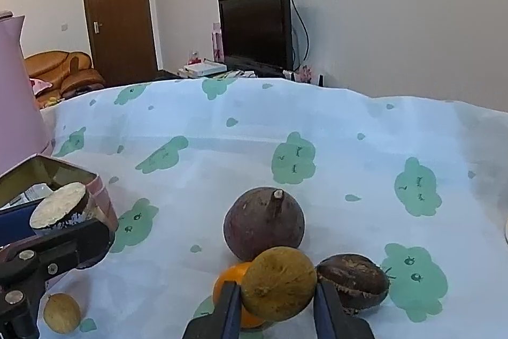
the kiwi near x=61, y=314 camera range: 15.5 centimeters
distance camera to the brown fruit near x=278, y=285: 11.0 centimeters
the kiwi near x=61, y=314 → the brown fruit near x=278, y=285 length: 13.8 centimeters
